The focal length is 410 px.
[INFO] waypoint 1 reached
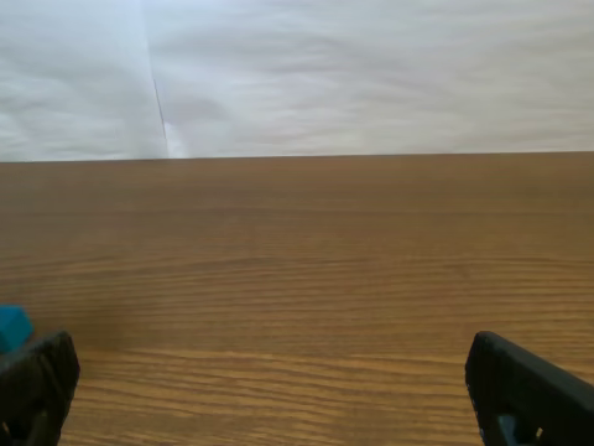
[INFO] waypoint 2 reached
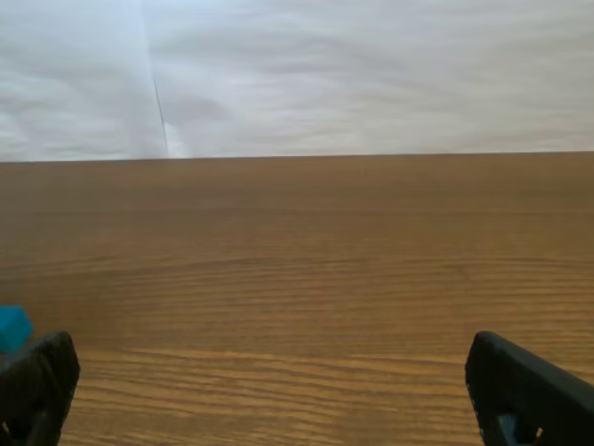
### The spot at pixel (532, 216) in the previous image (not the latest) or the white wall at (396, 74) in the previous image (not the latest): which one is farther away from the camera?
The white wall at (396, 74) in the previous image (not the latest).

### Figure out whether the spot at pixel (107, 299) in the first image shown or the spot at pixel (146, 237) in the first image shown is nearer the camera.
The spot at pixel (107, 299) in the first image shown.

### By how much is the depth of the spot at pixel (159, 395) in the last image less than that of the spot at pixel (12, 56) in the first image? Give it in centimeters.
28.6 centimeters.

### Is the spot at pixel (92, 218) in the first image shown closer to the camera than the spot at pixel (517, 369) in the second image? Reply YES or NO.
NO.

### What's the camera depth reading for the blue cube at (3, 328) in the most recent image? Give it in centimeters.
30.3 centimeters.

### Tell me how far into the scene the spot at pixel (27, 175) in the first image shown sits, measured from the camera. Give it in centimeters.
60.9 centimeters.

